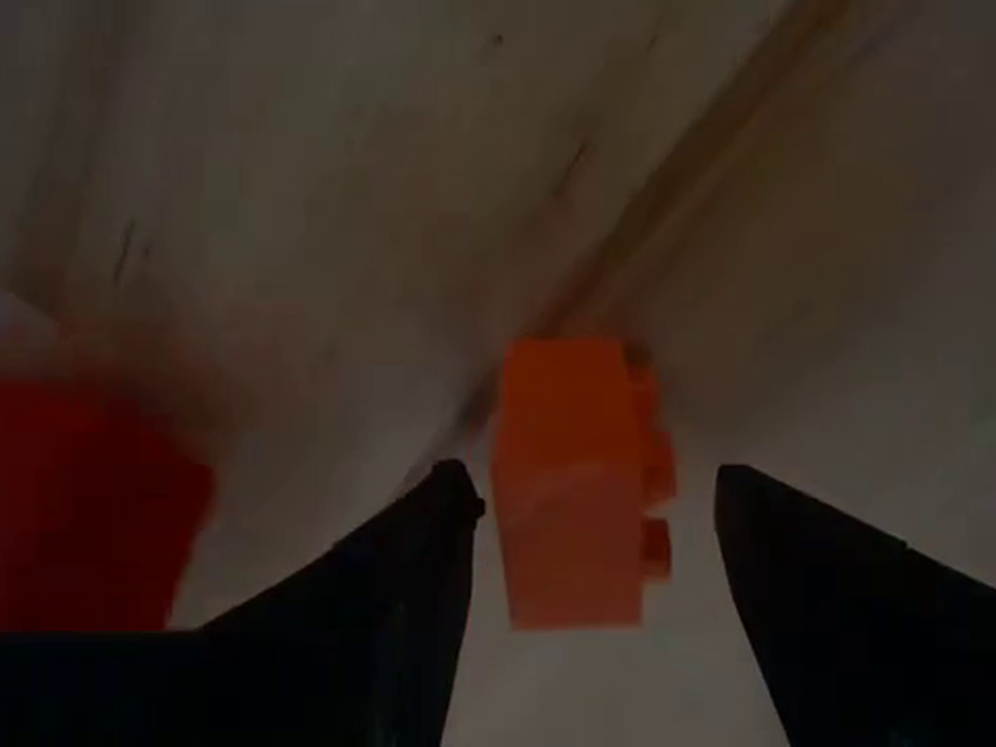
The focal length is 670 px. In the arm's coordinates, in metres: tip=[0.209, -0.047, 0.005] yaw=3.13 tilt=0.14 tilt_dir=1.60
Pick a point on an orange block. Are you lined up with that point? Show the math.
Orange block: at (582, 453)
Going straight down, the gripper lands at: (604, 496)
Gap right in the picture ≈ -0.005 m
Gap up in the picture ≈ 0.018 m
Picture right, in the arm's axes = (cos(yaw), sin(yaw)) = (cos(3.13), sin(3.13)) = (-1.000, 0.012)
Picture up, in the arm's axes = (-sin(yaw), cos(yaw)) = (-0.012, -1.000)
Move = gap right × picture right + gap up × picture up = -0.005 × (-1.000, 0.012) + 0.018 × (-0.012, -1.000) = (0.005, -0.018) m
New position = tip + move = (0.209, -0.047) + (0.005, -0.018) = (0.214, -0.065) m
Length of the move = √(0.005² + (-0.018)²) = 0.019 m
Lined up (within 0.02 m)? 0.019 < 0.02, so yes
